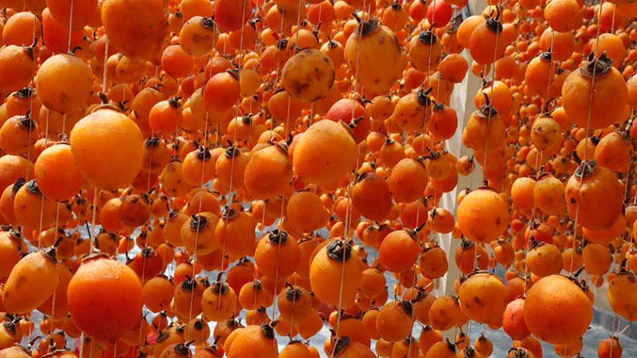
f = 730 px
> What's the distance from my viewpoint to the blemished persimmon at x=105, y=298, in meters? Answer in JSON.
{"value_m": 0.573}
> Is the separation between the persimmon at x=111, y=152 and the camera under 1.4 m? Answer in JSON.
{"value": true}
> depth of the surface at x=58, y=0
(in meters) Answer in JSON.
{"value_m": 0.653}
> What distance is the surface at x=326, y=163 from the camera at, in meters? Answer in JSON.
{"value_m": 0.656}
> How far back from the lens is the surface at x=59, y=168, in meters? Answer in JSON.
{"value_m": 0.646}
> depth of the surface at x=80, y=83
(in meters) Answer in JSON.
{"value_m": 0.649}
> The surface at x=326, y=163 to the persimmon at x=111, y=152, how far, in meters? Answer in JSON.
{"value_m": 0.189}
